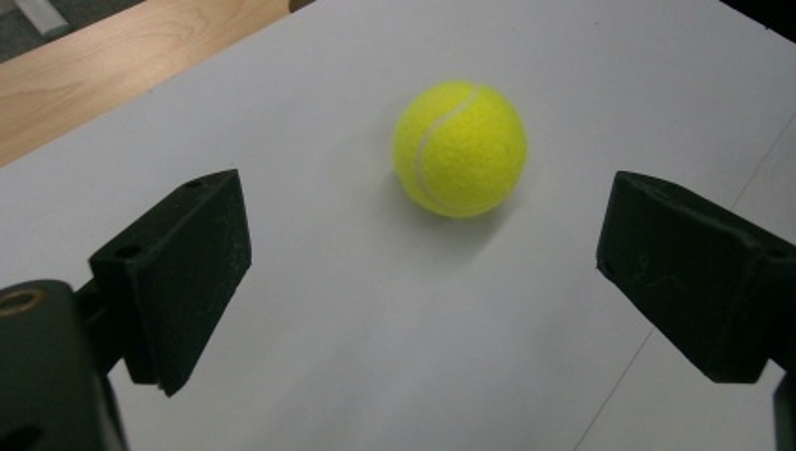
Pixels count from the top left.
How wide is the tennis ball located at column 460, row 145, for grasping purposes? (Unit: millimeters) 61 millimeters
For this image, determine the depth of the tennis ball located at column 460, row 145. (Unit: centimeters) 17.6 centimeters
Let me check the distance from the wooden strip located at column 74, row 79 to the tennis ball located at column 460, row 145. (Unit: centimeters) 26.9 centimeters
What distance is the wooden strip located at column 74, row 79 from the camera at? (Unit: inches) 10.6 inches
